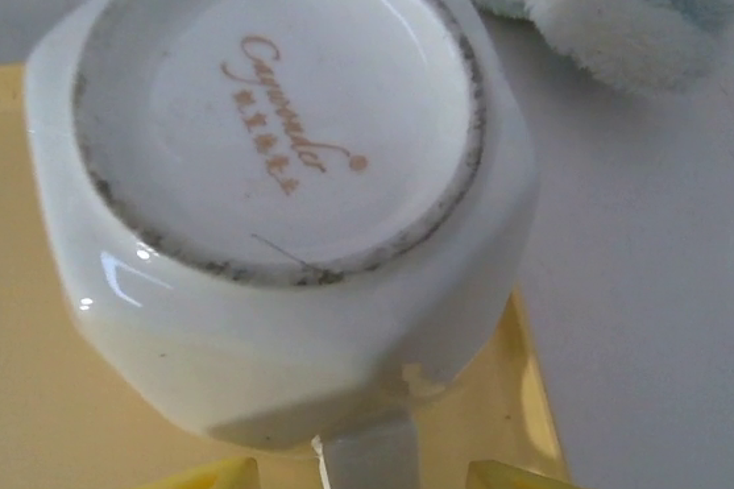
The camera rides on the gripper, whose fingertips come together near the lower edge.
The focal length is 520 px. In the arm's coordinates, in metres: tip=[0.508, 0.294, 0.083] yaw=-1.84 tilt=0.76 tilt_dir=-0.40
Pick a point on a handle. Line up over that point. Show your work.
Handle: at (368, 461)
Going straight down, the gripper lands at: (363, 483)
Gap right in the image ≈ -0.003 m
Gap up in the image ≈ 0.004 m
Image right, in the arm's axes = (cos(yaw), sin(yaw)) = (cos(-1.84), sin(-1.84)) = (-0.266, -0.964)
Image up, in the arm's axes = (-sin(yaw), cos(yaw)) = (0.964, -0.266)
Move = gap right * image right + gap up * image up = -0.003 * (-0.266, -0.964) + 0.004 * (0.964, -0.266) = (0.005, 0.002) m
Target = tip + move = (0.508, 0.294) + (0.005, 0.002) = (0.513, 0.296) m
Length of the move = sqrt(0.005^2 + 0.002^2) = 0.005 m
Lined up to begin with (within 0.02 m)? 0.005 < 0.02, so yes
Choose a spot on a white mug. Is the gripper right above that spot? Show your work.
White mug: at (286, 169)
Going straight down, the gripper lands at: (363, 483)
Gap right in the image ≈ -0.016 m
Gap up in the image ≈ 0.035 m
Image right, in the arm's axes = (cos(yaw), sin(yaw)) = (cos(-1.84), sin(-1.84)) = (-0.266, -0.964)
Image up, in the arm's axes = (-sin(yaw), cos(yaw)) = (0.964, -0.266)
Move = gap right * image right + gap up * image up = -0.016 * (-0.266, -0.964) + 0.035 * (0.964, -0.266) = (0.038, 0.006) m
Target = tip + move = (0.508, 0.294) + (0.038, 0.006) = (0.546, 0.300) m
Length of the move = sqrt(0.038^2 + 0.006^2) = 0.038 m
Lined up (within 0.02 m)? 0.038 >= 0.02, so no
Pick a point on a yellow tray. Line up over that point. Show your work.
Yellow tray: at (44, 432)
Going straight down, the gripper lands at: (363, 483)
Gap right in the image ≈ -0.085 m
Gap up in the image ≈ 0.010 m
Image right, in the arm's axes = (cos(yaw), sin(yaw)) = (cos(-1.84), sin(-1.84)) = (-0.266, -0.964)
Image up, in the arm's axes = (-sin(yaw), cos(yaw)) = (0.964, -0.266)
Move = gap right * image right + gap up * image up = -0.085 * (-0.266, -0.964) + 0.010 * (0.964, -0.266) = (0.032, 0.079) m
Target = tip + move = (0.508, 0.294) + (0.032, 0.079) = (0.540, 0.373) m
Length of the move = sqrt(0.032^2 + 0.079^2) = 0.085 m
Lined up to begin with (within 0.02 m)? 0.085 >= 0.02, so no
